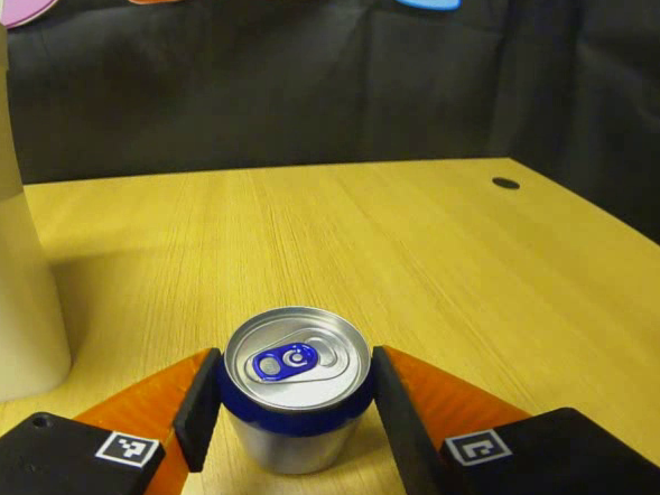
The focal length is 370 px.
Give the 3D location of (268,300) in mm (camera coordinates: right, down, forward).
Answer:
(-57, 58, 327)

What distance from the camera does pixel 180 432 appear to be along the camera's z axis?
87mm

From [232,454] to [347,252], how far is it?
27.5 cm

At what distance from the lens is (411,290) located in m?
0.351

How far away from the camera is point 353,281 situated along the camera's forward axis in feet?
1.181

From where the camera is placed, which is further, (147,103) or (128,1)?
(147,103)

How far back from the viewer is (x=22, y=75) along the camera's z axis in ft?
1.166

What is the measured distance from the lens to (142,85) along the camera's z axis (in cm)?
45.4

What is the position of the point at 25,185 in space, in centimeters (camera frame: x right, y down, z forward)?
(-59.1, -11.2, 49.0)

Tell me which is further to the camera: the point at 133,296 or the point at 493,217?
the point at 493,217

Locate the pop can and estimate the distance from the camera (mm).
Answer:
(297,386), 121 mm

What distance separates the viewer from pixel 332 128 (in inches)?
23.53

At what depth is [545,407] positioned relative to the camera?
0.222 m

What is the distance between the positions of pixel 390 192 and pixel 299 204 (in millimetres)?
154

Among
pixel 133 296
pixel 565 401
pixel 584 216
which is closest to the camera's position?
pixel 565 401

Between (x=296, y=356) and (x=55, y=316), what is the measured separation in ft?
0.724

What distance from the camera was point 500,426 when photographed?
0.080m

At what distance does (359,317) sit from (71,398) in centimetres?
25.9
